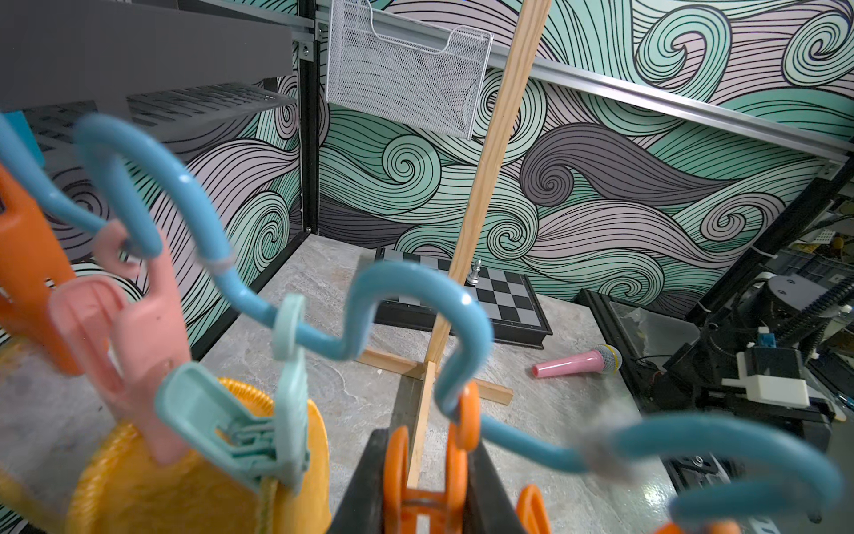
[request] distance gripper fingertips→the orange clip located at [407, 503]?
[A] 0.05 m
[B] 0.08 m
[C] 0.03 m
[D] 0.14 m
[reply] [C]
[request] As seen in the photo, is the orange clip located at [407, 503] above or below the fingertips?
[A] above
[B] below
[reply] [B]
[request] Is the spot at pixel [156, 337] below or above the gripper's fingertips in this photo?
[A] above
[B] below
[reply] [A]
